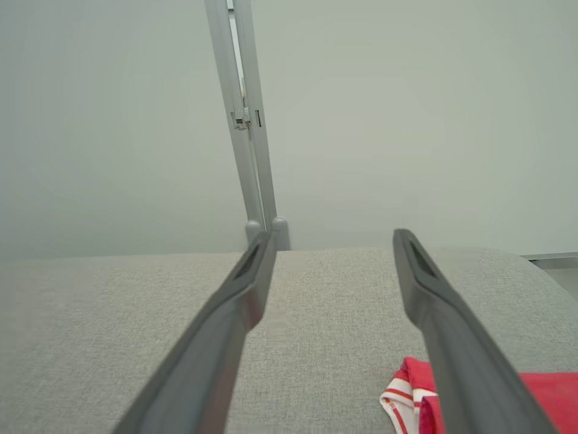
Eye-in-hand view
How far does the camera sit from pixel (67, 52) in mm? Roughly is fine. Don't use digits.
five hundred seventy-five millimetres
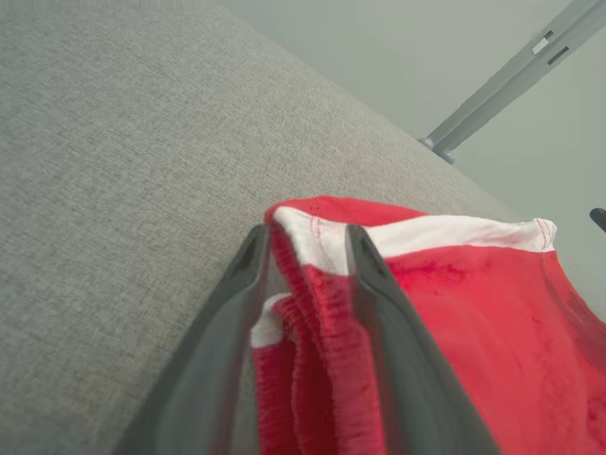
How far does the camera sit from pixel (35, 203) in mm? Roughly is fine. Don't use digits.
one hundred eight millimetres
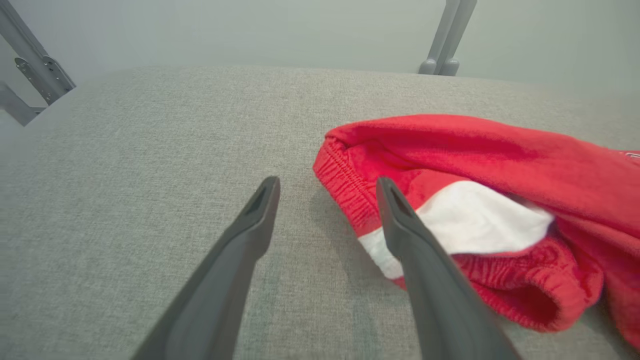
How far does the camera sit from pixel (546, 55) in mm? Roughly is fine. Don't use digits.
five hundred eighty-eight millimetres
